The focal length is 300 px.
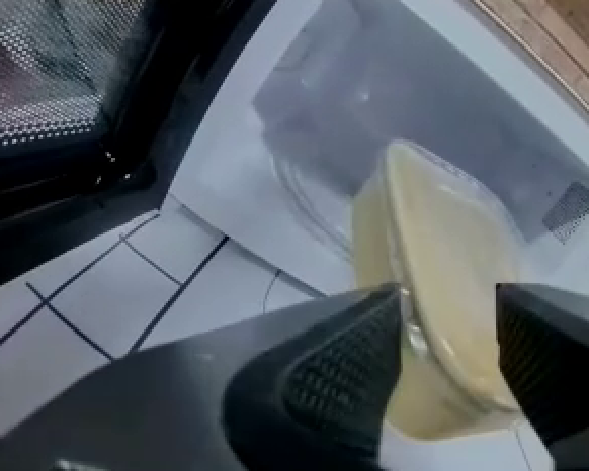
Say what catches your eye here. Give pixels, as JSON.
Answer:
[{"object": "container", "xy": [434, 298]}]

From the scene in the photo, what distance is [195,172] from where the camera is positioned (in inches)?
9.09

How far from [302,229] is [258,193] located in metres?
0.04

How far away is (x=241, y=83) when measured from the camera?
0.627 feet

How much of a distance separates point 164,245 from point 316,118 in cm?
29.7

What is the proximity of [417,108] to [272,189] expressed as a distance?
0.28 meters

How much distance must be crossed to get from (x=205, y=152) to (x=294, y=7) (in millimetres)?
114

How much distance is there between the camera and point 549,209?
232 millimetres

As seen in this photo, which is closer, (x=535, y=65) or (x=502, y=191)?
(x=535, y=65)

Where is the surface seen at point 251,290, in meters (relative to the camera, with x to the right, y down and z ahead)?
(-0.032, 0.041, 0.255)

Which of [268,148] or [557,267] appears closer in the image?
[557,267]

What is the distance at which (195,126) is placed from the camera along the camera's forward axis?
0.652 feet

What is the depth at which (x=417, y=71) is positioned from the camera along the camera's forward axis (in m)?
0.38

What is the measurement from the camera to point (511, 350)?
0.10 m

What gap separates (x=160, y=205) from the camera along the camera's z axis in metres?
0.24

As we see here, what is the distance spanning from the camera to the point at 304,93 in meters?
0.41

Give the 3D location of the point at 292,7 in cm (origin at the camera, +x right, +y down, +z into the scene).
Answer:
(-1.3, -13.4, 16.0)

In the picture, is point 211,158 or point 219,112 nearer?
point 219,112
